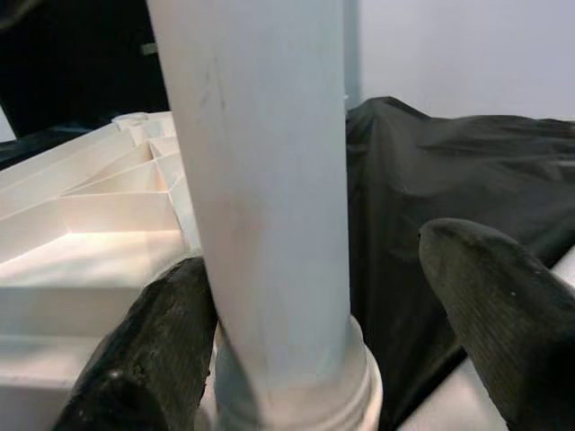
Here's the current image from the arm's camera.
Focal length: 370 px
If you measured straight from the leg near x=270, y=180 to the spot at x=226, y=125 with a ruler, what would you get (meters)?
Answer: approx. 0.013 meters
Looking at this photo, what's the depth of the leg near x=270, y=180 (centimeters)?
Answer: approx. 7.0 centimeters
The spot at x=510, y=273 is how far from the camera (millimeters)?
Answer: approx. 67 millimeters
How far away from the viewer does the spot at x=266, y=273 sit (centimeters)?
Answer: approx. 7.8 centimeters
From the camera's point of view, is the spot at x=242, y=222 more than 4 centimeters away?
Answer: yes
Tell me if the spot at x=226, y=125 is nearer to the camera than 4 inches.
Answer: yes
